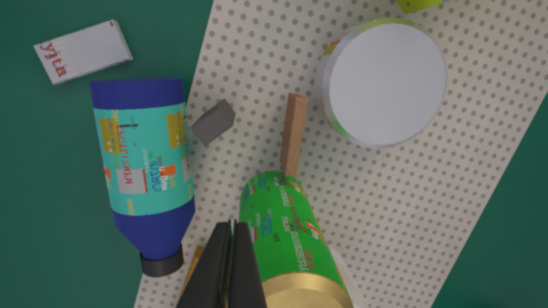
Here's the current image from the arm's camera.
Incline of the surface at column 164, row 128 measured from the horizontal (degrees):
43
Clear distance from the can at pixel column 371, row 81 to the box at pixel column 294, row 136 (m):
0.011
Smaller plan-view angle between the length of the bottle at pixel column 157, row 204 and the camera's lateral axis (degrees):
89
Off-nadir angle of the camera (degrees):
17
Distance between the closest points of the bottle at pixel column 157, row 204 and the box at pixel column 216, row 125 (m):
0.007
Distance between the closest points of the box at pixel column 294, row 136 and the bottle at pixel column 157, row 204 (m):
0.064
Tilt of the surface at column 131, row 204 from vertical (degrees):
79
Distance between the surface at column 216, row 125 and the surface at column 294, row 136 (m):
0.052
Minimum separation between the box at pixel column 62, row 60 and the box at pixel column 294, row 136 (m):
0.112
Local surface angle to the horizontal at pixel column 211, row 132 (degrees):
0
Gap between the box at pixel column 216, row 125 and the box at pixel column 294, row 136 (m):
0.037
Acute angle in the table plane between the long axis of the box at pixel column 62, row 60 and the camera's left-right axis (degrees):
17
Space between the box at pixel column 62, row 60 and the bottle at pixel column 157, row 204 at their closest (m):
0.010
